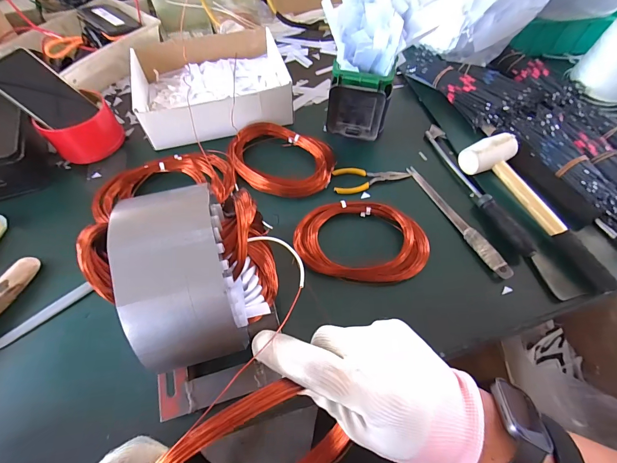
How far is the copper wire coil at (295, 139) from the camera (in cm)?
50.5
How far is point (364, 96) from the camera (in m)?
0.470
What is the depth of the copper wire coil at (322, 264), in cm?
44.5
